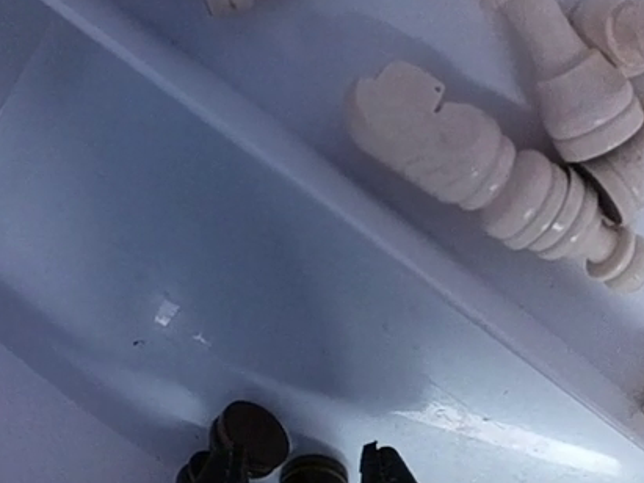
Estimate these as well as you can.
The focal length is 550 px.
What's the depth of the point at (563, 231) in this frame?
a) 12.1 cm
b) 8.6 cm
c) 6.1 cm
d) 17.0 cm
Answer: b
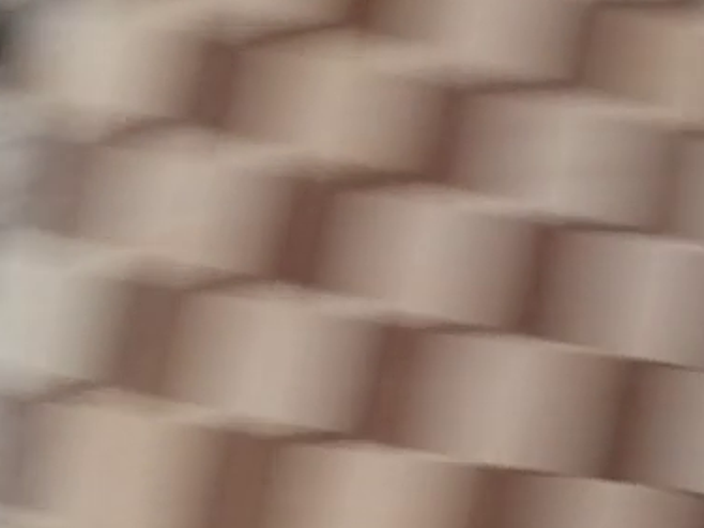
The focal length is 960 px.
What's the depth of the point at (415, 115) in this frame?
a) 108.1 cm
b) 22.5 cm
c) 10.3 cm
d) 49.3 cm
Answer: b
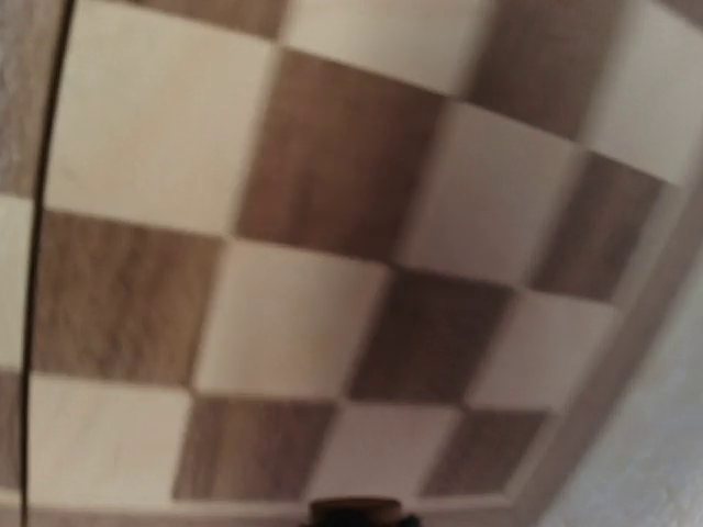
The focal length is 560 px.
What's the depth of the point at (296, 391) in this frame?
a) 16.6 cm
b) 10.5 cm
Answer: b
